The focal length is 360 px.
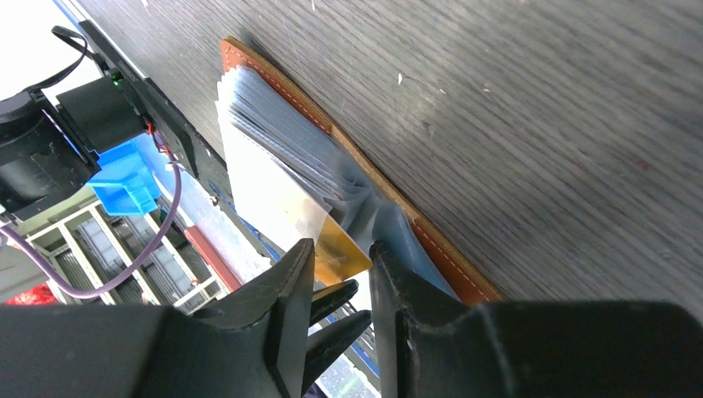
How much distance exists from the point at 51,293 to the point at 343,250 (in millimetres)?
4214

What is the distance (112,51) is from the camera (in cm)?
35.0

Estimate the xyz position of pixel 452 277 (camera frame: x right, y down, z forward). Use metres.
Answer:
(0.035, 0.025, 0.119)

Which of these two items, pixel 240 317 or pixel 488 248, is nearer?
pixel 240 317

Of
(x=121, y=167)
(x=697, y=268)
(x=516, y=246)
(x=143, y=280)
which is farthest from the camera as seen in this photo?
(x=143, y=280)

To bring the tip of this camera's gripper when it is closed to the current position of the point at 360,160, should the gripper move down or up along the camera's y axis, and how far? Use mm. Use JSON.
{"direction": "up", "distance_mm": 33}

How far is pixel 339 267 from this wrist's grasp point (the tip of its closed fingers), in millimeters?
9

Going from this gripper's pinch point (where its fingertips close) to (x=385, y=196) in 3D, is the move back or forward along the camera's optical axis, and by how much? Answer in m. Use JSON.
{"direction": "back", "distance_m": 0.026}

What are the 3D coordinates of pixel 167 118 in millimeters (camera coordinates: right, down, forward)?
(-160, -75, 317)

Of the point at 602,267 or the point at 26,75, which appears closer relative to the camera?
the point at 602,267

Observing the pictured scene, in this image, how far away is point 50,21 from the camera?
530 mm

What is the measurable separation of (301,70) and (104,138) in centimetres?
30.4

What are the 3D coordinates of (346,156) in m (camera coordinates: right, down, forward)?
(0.000, -0.017, 0.127)

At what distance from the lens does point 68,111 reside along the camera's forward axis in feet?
1.033

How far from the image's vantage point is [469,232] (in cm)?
10.6

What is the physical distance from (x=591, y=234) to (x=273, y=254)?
27.1cm

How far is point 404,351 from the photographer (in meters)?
0.065

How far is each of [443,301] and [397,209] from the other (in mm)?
45

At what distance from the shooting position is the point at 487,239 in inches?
4.00

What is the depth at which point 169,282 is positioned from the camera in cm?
355.9

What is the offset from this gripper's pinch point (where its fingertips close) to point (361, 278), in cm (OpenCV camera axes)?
(1.0, 2.0, 3.3)

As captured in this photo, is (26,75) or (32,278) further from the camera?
(32,278)

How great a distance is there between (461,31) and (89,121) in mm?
362

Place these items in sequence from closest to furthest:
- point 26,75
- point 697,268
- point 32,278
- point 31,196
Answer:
1. point 697,268
2. point 31,196
3. point 26,75
4. point 32,278

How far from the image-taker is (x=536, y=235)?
8.7 centimetres

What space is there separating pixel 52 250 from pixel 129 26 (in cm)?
419.0

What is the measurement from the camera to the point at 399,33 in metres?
0.084
